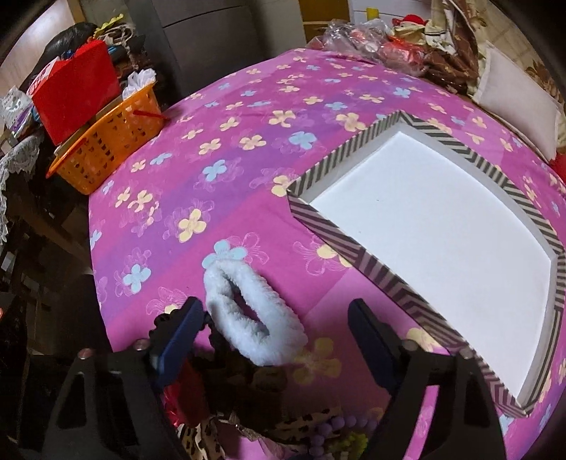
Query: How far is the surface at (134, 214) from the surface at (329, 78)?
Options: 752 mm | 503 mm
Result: 503 mm
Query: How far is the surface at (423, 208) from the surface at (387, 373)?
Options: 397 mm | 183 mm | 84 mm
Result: 183 mm
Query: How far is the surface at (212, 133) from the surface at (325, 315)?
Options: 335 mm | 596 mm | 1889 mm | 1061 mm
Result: 335 mm
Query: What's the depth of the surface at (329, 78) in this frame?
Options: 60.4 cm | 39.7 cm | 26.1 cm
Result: 39.7 cm
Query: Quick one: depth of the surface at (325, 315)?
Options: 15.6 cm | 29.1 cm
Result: 15.6 cm
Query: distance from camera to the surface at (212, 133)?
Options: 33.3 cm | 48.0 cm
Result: 33.3 cm
